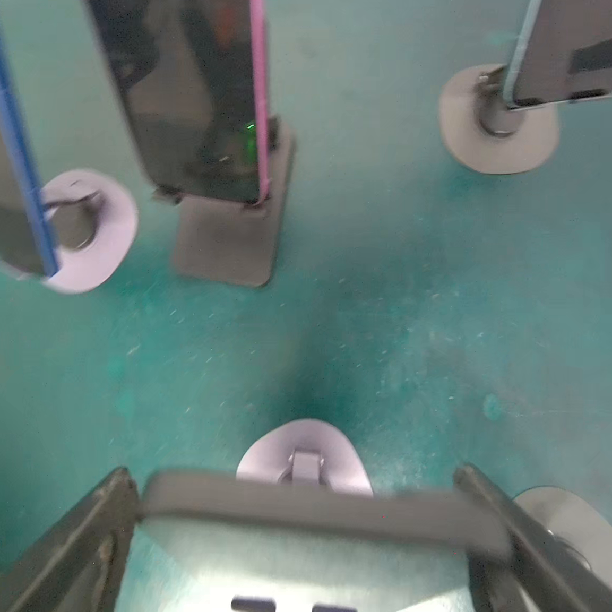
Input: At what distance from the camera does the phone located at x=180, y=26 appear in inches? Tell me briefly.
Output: About 5.8 inches.
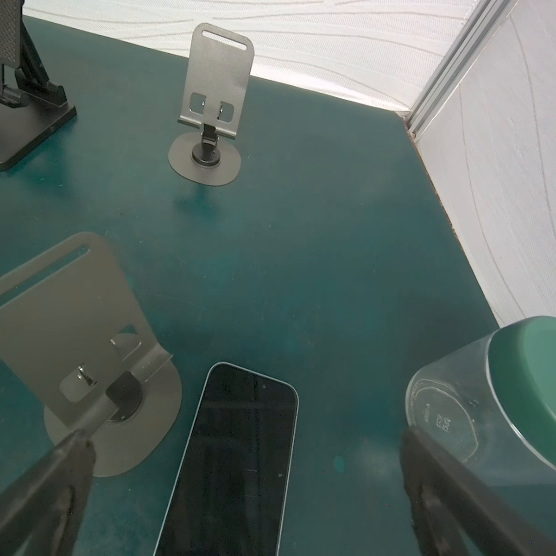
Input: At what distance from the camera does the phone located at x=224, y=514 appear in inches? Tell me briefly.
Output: About 7.6 inches.
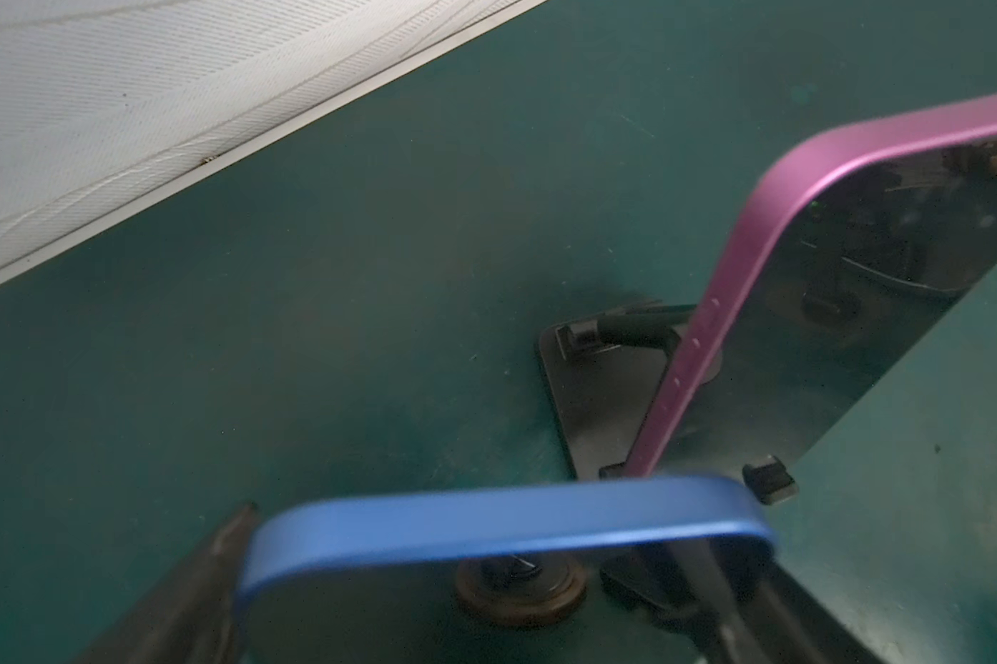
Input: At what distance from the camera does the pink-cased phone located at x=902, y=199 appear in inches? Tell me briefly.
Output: About 3.1 inches.
